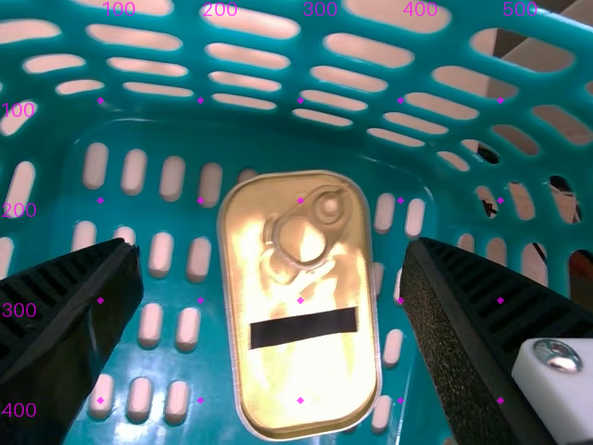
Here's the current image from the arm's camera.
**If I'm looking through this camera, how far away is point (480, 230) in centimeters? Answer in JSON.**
{"value_cm": 17.1}

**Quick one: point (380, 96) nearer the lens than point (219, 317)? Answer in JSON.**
{"value": true}

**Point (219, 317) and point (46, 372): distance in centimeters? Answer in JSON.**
{"value_cm": 11.3}

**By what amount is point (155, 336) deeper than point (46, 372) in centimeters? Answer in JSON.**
{"value_cm": 10.6}

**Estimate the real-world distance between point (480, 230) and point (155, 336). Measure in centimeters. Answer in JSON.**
{"value_cm": 16.5}

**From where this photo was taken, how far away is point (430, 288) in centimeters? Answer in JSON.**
{"value_cm": 9.4}

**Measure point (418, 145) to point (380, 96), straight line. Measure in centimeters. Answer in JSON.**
{"value_cm": 4.4}

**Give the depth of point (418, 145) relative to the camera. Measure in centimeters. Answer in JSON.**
{"value_cm": 16.3}

